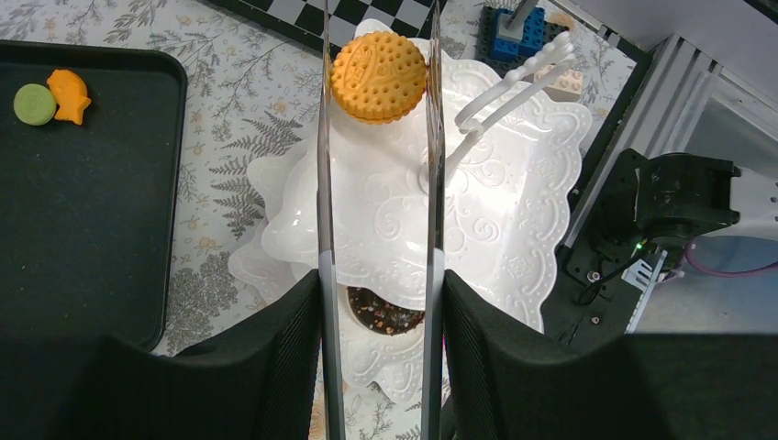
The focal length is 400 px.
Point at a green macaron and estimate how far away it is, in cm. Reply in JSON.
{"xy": [35, 104], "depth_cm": 42.7}
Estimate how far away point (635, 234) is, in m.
0.46
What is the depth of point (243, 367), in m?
0.06
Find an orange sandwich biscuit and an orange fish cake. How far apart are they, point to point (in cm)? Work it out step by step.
Orange sandwich biscuit: at (378, 76), depth ≈ 17.9 cm
Orange fish cake: at (70, 94), depth ≈ 43.1 cm
Gap in the image plane ≈ 35.7 cm
Depth gap = 43.1 − 17.9 = 25.2 cm
Total distance = √(gap in the image plane² + depth gap²) = √(35.7² + 25.2²) = 43.7 cm
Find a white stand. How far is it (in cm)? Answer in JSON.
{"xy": [514, 211], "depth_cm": 21.8}
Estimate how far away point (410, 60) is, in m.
0.18
